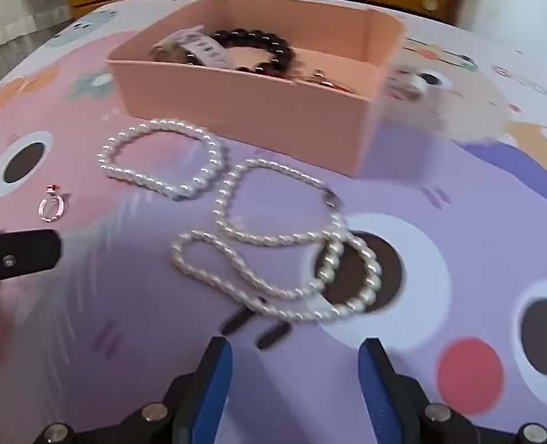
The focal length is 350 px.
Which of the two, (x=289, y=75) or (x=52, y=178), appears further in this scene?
(x=289, y=75)

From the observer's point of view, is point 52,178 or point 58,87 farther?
point 58,87

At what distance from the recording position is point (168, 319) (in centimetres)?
13.5

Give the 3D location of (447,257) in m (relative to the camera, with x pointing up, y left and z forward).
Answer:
(-0.015, -0.081, 0.146)

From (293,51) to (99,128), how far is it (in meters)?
0.152

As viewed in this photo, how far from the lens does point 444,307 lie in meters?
0.131

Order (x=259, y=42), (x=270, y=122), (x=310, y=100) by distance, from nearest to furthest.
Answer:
1. (x=310, y=100)
2. (x=270, y=122)
3. (x=259, y=42)

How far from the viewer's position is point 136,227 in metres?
0.164

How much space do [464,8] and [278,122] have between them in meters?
0.611

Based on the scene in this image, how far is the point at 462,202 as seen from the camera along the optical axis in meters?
0.165

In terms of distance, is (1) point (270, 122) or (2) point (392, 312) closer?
(2) point (392, 312)

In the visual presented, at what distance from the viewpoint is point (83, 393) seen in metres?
0.116

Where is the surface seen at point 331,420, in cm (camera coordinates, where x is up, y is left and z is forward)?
(-7.2, -2.1, 10.9)

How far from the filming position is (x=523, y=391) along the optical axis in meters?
0.105

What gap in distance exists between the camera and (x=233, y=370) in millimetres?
122

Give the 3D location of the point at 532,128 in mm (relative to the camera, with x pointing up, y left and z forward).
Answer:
(79, -199, 207)

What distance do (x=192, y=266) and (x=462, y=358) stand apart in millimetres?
122

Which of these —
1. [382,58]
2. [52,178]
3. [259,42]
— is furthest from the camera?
[259,42]

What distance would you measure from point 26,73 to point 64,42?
0.073 meters

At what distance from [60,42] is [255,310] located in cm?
46.3

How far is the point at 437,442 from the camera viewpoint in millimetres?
57

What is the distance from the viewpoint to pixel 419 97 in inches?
7.13
